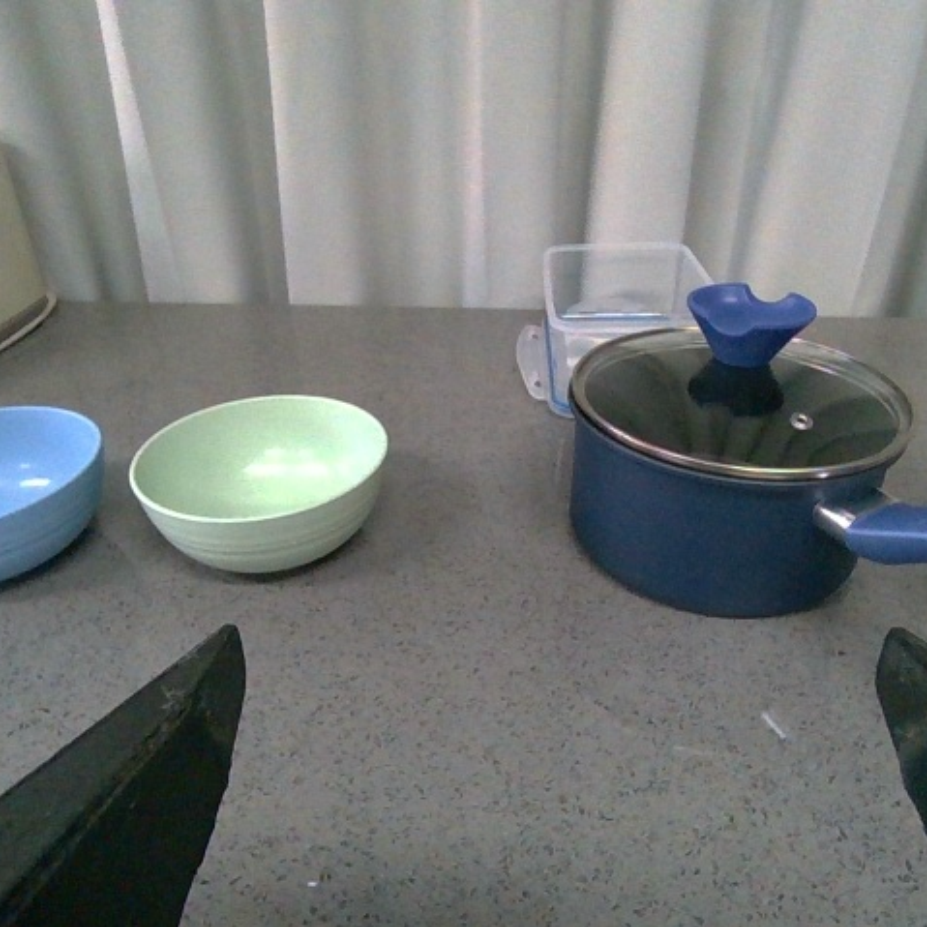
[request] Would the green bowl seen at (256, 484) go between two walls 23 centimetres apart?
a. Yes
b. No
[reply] a.
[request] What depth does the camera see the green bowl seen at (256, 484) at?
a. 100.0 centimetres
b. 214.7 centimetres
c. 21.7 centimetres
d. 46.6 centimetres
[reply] d.
